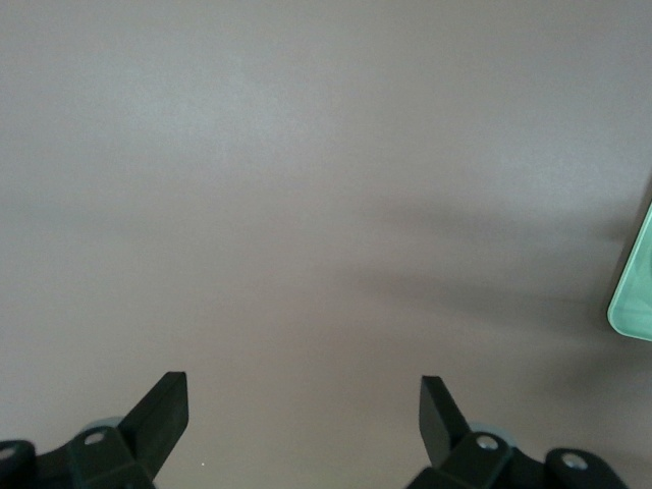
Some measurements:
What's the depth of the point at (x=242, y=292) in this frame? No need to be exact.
57 centimetres
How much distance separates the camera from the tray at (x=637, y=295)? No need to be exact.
54 centimetres
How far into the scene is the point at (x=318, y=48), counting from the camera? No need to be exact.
49 centimetres
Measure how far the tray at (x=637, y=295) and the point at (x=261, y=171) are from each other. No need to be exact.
54 centimetres
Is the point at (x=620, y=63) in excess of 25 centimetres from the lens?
Yes
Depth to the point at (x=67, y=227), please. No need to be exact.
55 centimetres
